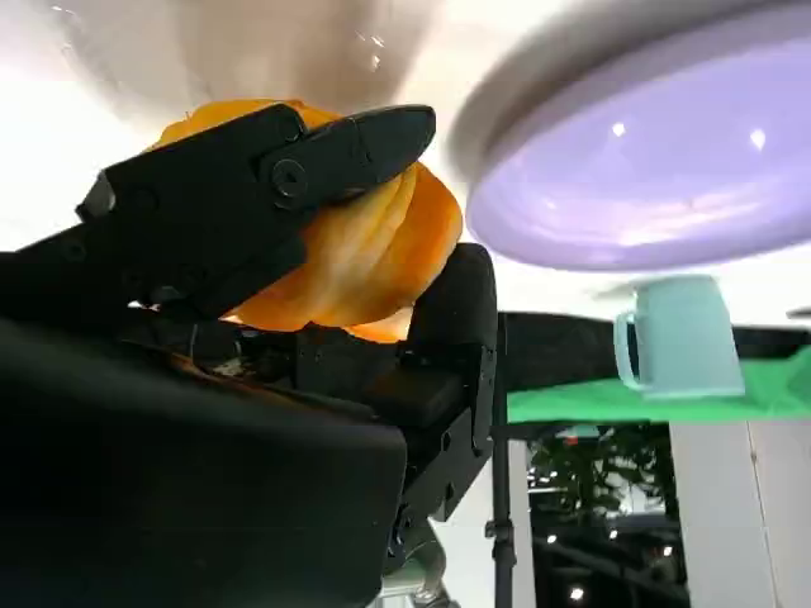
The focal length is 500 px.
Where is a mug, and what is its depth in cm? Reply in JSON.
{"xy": [679, 319], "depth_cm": 39.5}
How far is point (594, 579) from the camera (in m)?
4.942
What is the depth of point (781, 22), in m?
0.131
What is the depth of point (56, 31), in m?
0.146
